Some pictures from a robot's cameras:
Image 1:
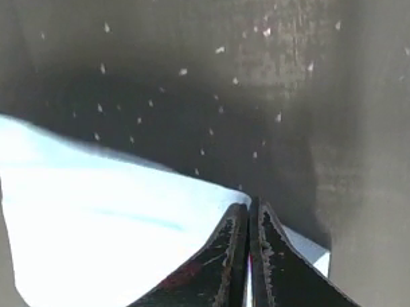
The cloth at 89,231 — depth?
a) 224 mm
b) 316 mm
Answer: a) 224 mm
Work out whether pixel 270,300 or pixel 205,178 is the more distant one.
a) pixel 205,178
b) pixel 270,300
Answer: a) pixel 205,178
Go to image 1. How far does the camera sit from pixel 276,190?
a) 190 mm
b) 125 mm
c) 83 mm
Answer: a) 190 mm
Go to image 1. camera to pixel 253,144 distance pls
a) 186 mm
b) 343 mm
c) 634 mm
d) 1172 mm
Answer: a) 186 mm
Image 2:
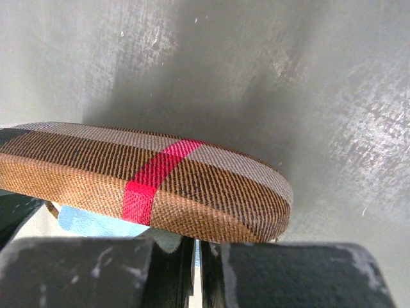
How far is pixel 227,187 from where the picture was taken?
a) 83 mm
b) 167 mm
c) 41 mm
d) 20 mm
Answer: a) 83 mm
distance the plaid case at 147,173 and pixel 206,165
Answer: 21 mm
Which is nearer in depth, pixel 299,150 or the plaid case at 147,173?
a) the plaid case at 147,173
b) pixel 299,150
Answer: a) the plaid case at 147,173
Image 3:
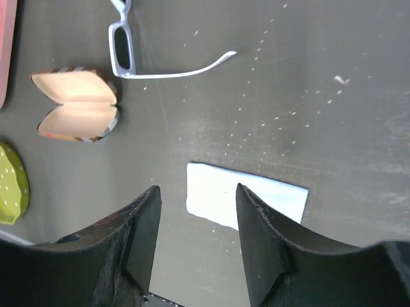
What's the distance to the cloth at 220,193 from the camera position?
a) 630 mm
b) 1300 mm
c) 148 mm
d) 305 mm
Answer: d) 305 mm
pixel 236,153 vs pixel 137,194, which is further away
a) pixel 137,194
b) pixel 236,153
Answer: a) pixel 137,194
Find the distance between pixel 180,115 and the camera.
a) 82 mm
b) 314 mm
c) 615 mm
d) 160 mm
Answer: b) 314 mm
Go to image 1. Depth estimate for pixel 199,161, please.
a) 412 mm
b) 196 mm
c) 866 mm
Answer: b) 196 mm
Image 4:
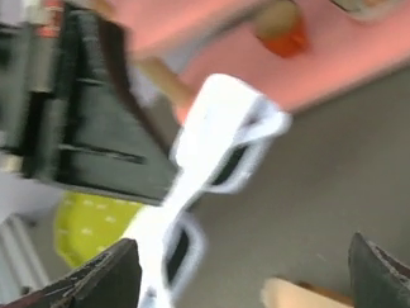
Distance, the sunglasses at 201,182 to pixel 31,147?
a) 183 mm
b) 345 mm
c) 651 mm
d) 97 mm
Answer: d) 97 mm
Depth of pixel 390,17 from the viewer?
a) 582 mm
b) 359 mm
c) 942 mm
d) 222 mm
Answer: a) 582 mm
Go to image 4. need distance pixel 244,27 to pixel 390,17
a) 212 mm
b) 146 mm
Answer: a) 212 mm
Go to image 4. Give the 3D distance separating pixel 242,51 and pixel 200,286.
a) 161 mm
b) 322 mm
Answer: b) 322 mm
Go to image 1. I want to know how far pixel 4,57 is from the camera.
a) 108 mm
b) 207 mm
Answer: b) 207 mm
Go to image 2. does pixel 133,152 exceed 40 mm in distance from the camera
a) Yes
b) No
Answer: a) Yes
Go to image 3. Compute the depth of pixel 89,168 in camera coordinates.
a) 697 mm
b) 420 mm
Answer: b) 420 mm
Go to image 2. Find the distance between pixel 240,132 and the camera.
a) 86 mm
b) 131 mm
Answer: b) 131 mm
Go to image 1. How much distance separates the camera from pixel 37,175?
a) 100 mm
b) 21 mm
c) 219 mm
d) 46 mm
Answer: c) 219 mm
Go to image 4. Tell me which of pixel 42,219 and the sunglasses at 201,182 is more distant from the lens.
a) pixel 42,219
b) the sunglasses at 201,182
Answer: a) pixel 42,219
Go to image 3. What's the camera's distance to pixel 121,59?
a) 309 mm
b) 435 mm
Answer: a) 309 mm
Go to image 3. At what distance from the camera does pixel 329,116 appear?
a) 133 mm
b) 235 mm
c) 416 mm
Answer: b) 235 mm
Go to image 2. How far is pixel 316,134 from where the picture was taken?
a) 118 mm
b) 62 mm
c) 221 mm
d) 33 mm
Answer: a) 118 mm
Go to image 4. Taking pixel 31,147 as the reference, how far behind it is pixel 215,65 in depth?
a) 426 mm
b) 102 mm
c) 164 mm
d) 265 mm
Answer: a) 426 mm
